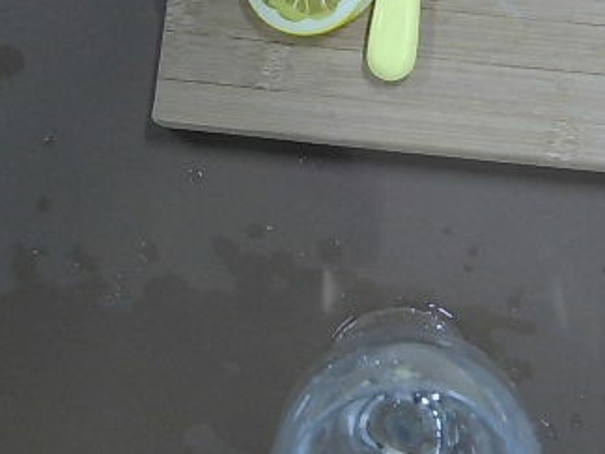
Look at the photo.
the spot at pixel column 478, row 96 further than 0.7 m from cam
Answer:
No
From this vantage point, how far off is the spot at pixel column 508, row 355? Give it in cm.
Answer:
39.3 cm
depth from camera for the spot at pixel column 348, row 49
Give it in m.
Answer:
0.388 m
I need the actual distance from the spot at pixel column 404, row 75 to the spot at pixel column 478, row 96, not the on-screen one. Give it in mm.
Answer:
35 mm
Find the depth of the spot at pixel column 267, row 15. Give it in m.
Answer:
0.385 m
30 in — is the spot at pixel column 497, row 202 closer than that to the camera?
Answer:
Yes
